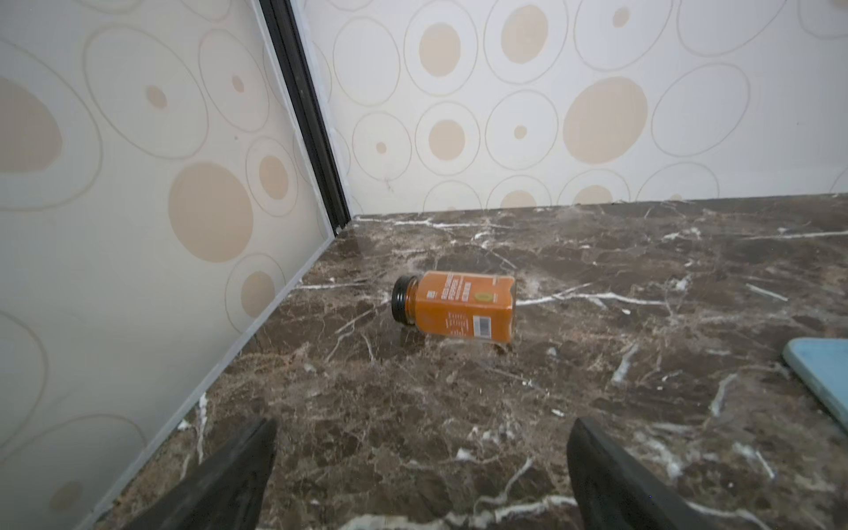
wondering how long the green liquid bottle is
This image doesn't seem to have a green liquid bottle in it.
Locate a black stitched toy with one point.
This photo doesn't show any black stitched toy.
